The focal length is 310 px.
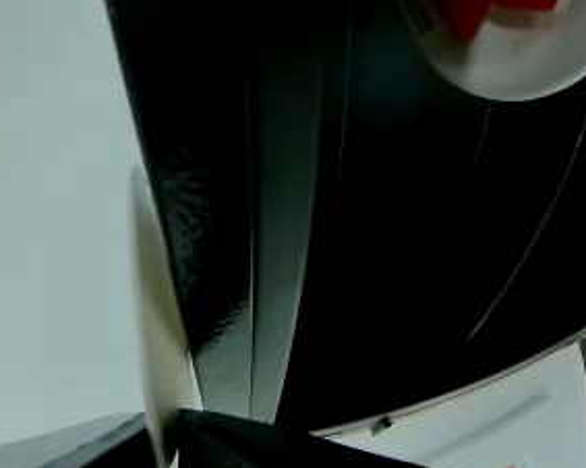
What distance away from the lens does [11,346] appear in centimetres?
44.1

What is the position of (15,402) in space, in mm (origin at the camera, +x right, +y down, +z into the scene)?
(-524, 345, 401)

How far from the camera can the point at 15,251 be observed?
0.519m

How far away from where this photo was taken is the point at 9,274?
0.497 metres

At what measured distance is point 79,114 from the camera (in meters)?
0.666

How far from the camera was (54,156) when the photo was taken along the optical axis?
2.018ft

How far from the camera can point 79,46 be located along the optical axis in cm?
51.8

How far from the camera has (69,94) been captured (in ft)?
1.942

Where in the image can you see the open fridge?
(344, 148)

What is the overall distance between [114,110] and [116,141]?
102mm

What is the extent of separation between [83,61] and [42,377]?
706mm

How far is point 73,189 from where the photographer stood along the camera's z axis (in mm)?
602

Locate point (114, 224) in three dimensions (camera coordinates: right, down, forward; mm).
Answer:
(-371, -25, 589)

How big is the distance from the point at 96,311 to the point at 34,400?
23.1 centimetres

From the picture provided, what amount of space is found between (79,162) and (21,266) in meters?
0.291
